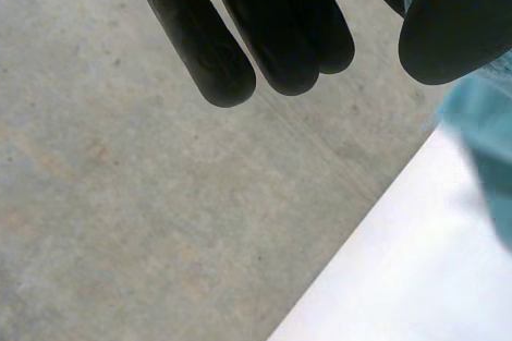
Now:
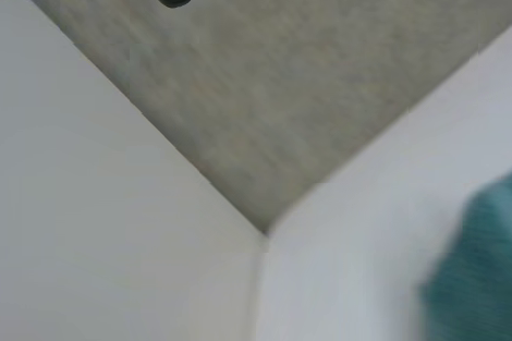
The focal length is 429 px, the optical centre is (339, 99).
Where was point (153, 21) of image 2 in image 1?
[9, 292]
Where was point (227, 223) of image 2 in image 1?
out of view
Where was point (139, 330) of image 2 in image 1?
out of view
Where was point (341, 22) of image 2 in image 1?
[208, 254]
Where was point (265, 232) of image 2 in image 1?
out of view
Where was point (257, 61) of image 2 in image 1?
[127, 308]
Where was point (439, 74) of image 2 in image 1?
[303, 282]
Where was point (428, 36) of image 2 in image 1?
[288, 250]
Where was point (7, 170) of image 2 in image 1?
out of view
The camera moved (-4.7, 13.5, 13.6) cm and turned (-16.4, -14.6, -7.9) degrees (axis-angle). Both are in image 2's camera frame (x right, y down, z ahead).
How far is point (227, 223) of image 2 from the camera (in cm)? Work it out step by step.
In image 1: out of view, so can't triangulate
Estimated depth ≈ 59.9 cm
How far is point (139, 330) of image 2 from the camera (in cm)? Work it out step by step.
In image 1: out of view, so can't triangulate
Estimated depth ≈ 35.1 cm
